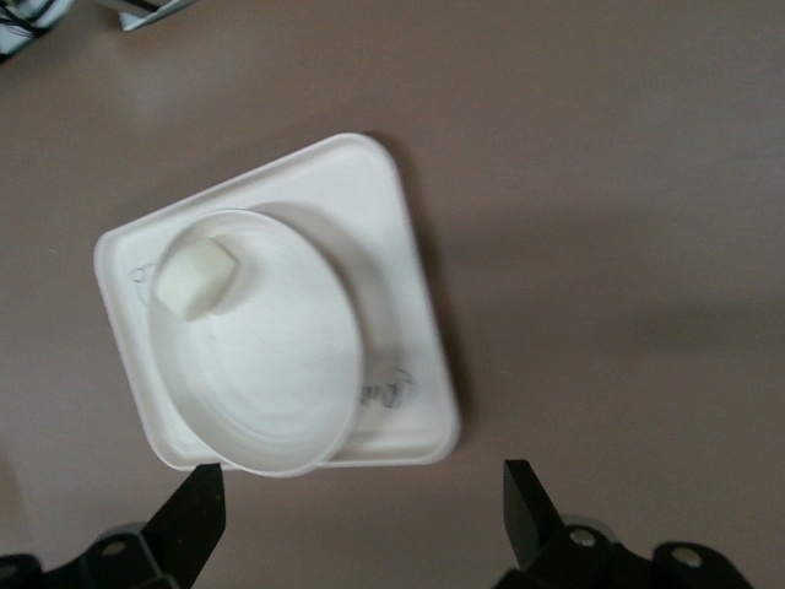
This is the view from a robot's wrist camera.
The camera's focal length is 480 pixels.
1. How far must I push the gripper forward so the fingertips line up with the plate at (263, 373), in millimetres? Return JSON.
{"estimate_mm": 213}
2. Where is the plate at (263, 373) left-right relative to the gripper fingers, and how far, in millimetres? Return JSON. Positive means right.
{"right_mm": -92}
